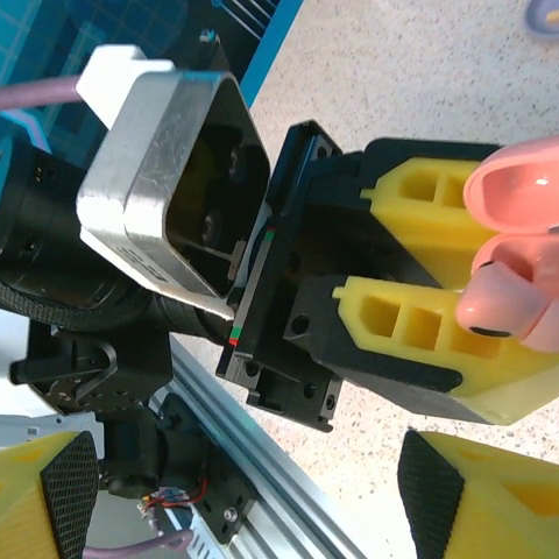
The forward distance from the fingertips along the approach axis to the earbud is 14 mm.
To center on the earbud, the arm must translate right.
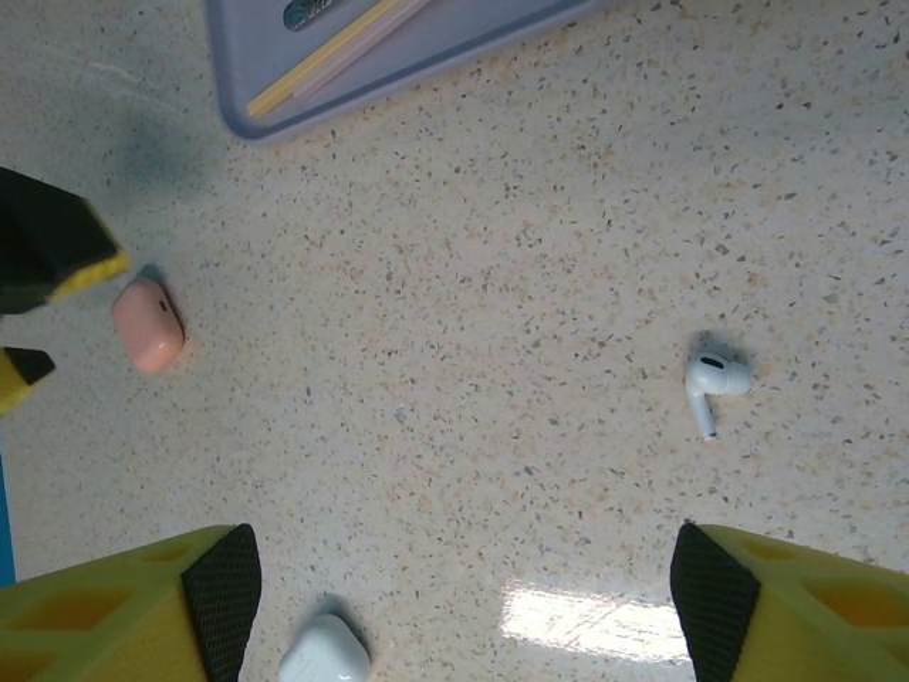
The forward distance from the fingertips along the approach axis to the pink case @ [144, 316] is 261 mm.
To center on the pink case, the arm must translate left.
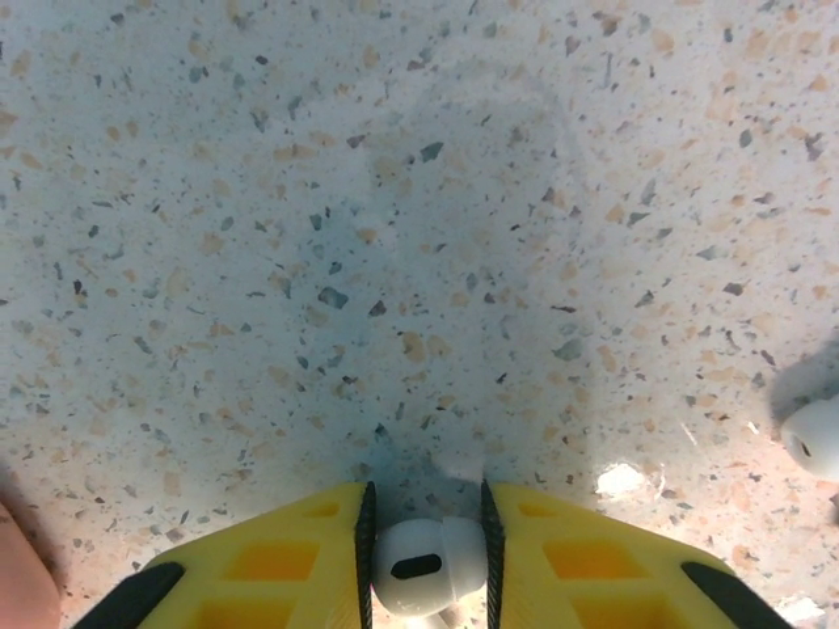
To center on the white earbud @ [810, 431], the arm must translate right.
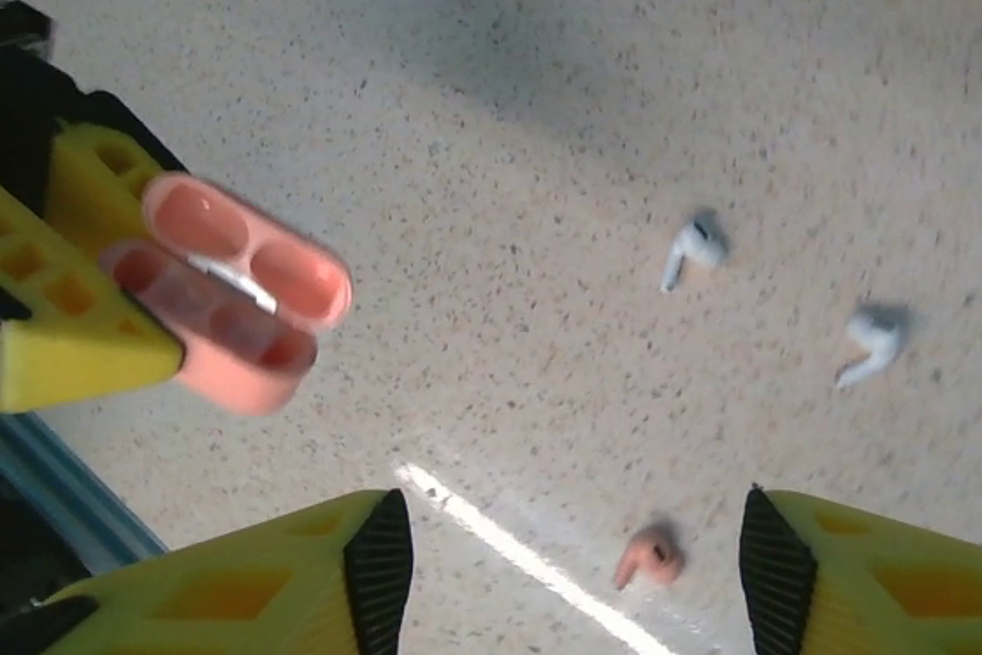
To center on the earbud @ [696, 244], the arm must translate right.
